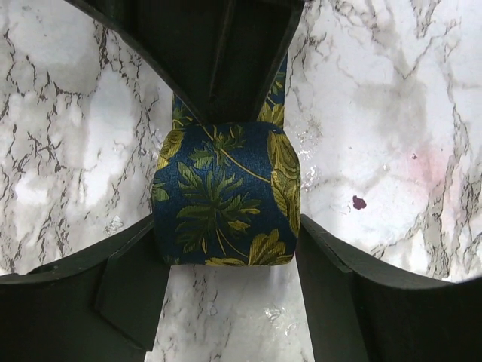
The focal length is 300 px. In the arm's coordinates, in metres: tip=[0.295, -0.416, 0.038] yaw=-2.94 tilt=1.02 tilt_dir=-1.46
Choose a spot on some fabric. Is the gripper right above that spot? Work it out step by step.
Fabric: pixel (227, 184)
Where the gripper would land: (230, 221)
Offset right in the image ≈ -0.005 m
Offset up in the image ≈ 0.013 m
Image right, in the arm's axes = (cos(yaw), sin(yaw)) = (cos(-2.94), sin(-2.94)) = (-0.980, -0.200)
Image up, in the arm's axes = (-sin(yaw), cos(yaw)) = (0.200, -0.980)
Move = offset right × image right + offset up × image up = -0.005 × (-0.980, -0.200) + 0.013 × (0.200, -0.980) = (0.007, -0.012) m
Target = tip + move = (0.295, -0.416) + (0.007, -0.012) = (0.302, -0.428) m
Distance to move = √(0.007² + (-0.012)²) = 0.014 m
Lined up (within 0.02 m)? 0.014 < 0.02, so yes
